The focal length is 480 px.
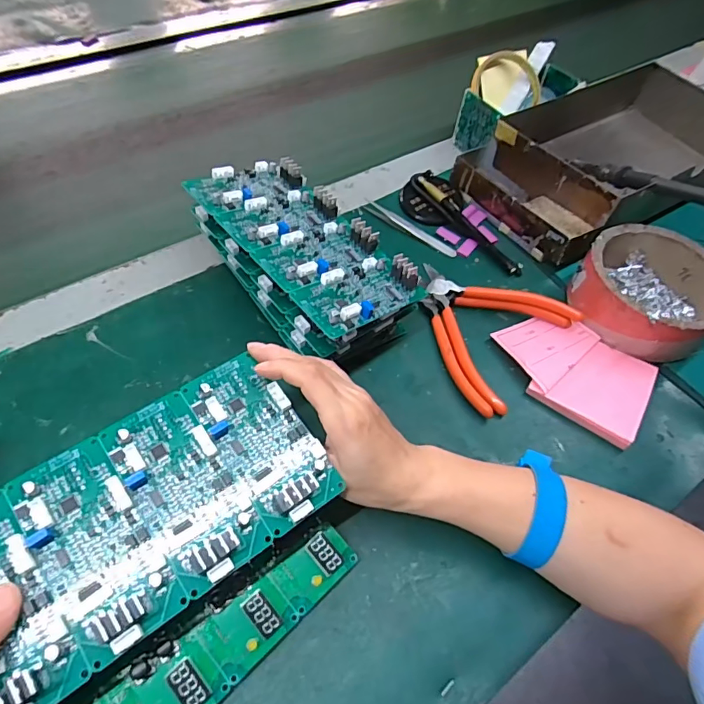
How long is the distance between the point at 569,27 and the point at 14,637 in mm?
1072

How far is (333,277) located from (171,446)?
16.5 cm

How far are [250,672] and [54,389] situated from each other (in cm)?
25.1

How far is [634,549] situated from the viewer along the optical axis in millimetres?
279

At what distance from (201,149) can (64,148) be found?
0.146m

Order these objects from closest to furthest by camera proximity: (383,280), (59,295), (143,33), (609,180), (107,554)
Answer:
1. (107,554)
2. (383,280)
3. (59,295)
4. (609,180)
5. (143,33)

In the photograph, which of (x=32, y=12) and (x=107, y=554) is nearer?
(x=107, y=554)

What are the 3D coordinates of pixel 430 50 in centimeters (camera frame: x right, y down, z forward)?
(12.3, -47.3, 75.9)

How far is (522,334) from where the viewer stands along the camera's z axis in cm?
42.7

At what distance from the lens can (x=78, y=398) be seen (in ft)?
1.212

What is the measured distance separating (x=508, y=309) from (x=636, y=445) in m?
0.152

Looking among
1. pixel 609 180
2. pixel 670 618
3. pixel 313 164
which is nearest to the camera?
pixel 670 618

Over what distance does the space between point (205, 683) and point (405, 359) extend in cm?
26.4

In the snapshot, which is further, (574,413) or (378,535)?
(574,413)

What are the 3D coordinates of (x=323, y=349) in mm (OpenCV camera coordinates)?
(-21, -2, 356)

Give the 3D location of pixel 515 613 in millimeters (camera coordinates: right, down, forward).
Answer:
(105, 167, 306)

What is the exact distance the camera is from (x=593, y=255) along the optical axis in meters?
0.422

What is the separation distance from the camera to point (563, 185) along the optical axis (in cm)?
47.6

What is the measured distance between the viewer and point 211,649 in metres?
0.275

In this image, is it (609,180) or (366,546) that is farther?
(609,180)

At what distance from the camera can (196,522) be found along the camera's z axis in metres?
0.259

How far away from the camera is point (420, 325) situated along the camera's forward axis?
0.432 metres

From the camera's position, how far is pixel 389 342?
423 mm
